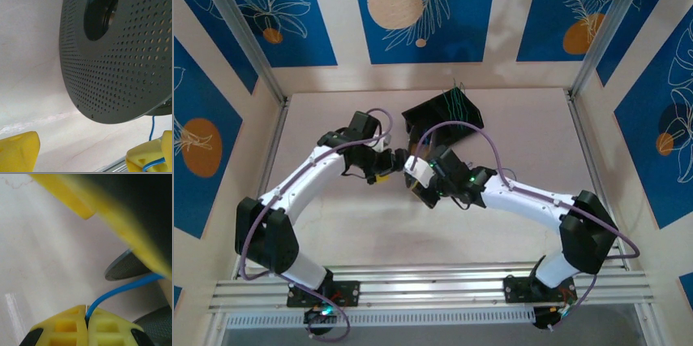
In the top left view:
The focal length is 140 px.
Q: the perforated spool seen at 126,71 relative to the jaws, all three axes please
Answer in mm. A rough figure will do.
A: 17 mm to the right, 40 mm up and 19 mm forward
